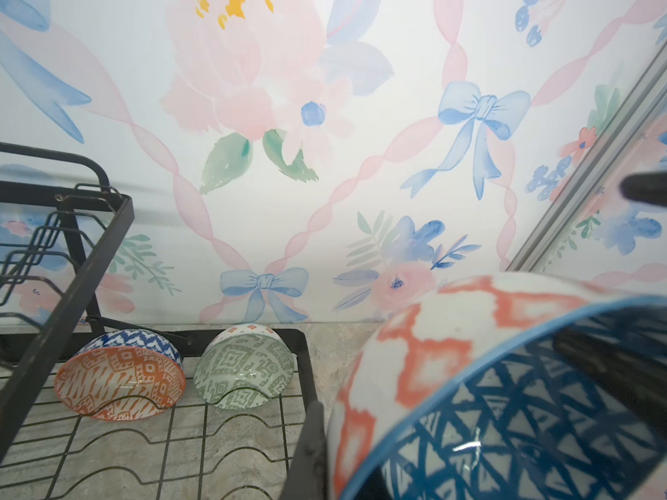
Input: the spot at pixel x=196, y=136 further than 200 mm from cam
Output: yes
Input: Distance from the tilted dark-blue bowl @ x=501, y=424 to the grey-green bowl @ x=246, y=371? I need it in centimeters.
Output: 34.5
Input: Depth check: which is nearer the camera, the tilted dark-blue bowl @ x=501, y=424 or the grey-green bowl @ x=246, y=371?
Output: tilted dark-blue bowl
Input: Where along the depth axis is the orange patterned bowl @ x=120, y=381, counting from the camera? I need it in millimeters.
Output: 335
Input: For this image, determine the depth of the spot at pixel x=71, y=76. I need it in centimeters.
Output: 28.0
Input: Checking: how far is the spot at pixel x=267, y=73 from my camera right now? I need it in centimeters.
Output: 31.9
